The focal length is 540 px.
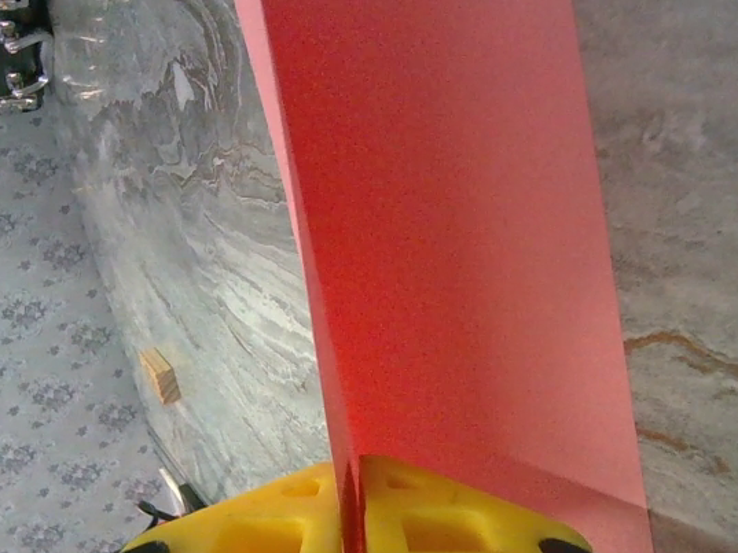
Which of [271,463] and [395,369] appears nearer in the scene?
[395,369]

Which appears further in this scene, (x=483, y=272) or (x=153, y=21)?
(x=153, y=21)

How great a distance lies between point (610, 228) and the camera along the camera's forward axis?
0.259 ft

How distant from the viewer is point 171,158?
0.253m

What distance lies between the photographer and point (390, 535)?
65mm

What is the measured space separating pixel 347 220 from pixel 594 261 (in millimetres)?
51

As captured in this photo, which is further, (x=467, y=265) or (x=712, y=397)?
(x=467, y=265)

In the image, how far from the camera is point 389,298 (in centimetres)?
11.0

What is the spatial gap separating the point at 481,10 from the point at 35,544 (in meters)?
0.822

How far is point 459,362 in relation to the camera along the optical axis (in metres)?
0.102

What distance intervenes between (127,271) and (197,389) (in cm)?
16.9

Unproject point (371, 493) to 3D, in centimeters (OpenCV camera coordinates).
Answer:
(0.0, 3.1, 7.6)

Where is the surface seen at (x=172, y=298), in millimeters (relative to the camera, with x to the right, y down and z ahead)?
(-128, 14, 345)

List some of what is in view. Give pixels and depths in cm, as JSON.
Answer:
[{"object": "small tan block", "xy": [157, 378], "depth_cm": 41.7}, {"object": "paper", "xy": [456, 225], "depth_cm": 9.5}]

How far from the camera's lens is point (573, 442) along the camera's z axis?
0.301 ft

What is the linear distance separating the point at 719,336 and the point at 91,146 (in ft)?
1.557

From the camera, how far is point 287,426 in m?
0.226

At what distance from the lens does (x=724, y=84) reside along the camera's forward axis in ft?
0.204
